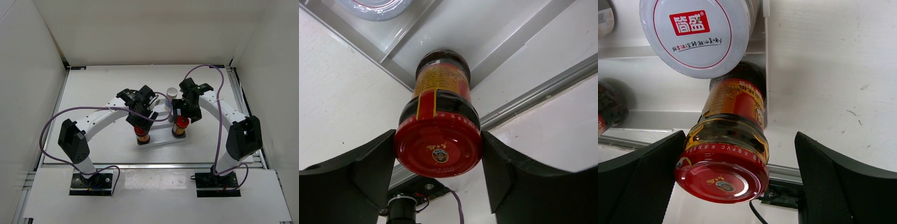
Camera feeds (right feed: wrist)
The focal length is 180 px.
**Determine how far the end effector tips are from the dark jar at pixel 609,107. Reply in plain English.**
The Euclidean distance from the gripper fingertips to the dark jar at pixel 609,107 is 185 mm.

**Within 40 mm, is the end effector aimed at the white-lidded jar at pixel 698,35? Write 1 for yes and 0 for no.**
0

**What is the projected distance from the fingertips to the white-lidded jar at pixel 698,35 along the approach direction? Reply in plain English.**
Only counting the approach direction, the white-lidded jar at pixel 698,35 is forward of the fingertip plane by 18 mm.

